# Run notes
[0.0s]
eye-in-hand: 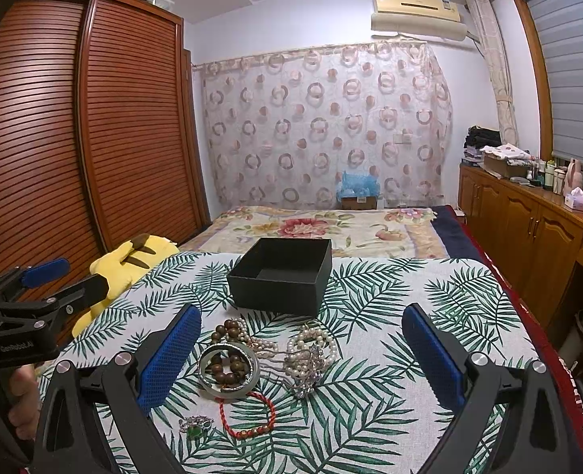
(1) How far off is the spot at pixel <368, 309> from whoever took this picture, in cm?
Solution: 31.9
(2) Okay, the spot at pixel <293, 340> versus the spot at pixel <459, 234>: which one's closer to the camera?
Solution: spot at pixel <293, 340>
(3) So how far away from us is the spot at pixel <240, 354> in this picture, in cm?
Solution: 25.0
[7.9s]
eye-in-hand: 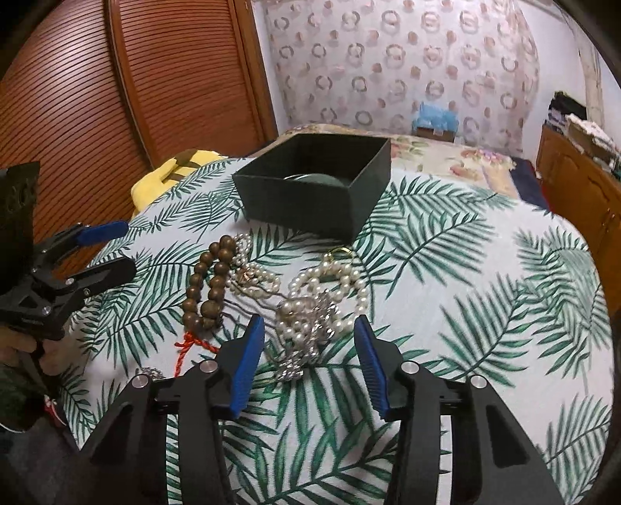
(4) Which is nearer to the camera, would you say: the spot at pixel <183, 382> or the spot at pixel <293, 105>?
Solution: spot at pixel <183, 382>
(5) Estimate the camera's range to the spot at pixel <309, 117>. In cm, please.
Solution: 198.1
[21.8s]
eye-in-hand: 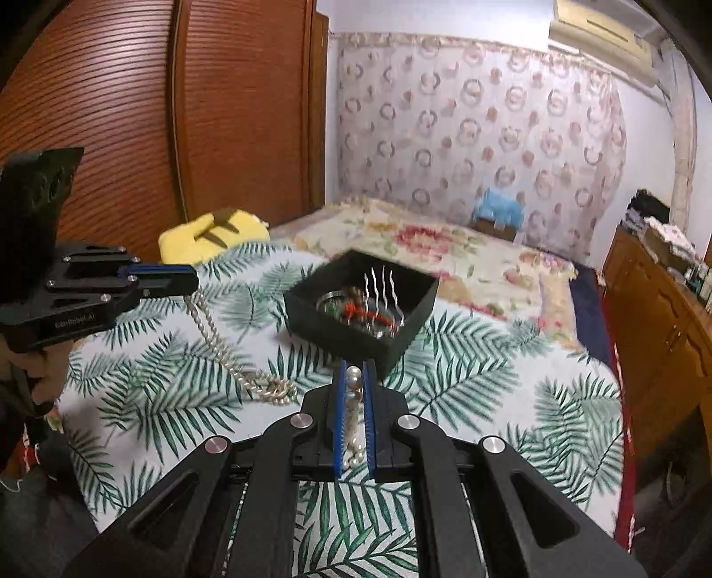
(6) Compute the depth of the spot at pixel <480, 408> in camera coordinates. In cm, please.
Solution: 22.8
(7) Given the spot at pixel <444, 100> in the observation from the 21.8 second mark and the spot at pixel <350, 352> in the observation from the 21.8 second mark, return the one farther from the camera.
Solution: spot at pixel <444, 100> in the observation from the 21.8 second mark
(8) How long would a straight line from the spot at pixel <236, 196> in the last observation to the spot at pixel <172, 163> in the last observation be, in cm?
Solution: 33.0
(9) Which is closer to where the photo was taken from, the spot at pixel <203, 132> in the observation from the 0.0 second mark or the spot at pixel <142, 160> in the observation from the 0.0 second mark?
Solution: spot at pixel <142, 160> in the observation from the 0.0 second mark
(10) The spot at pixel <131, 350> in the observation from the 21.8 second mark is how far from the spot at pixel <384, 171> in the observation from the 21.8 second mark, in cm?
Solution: 217.5
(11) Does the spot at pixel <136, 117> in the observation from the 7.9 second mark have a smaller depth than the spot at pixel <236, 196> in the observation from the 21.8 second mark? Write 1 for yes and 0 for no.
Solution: 1
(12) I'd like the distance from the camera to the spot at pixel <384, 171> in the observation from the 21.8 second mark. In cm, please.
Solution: 210.1
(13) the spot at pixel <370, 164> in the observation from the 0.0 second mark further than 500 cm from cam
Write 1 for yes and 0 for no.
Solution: 0
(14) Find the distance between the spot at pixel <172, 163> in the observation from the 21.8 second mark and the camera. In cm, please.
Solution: 72.2
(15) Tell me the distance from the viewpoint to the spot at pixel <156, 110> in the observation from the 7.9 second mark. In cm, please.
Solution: 65.7
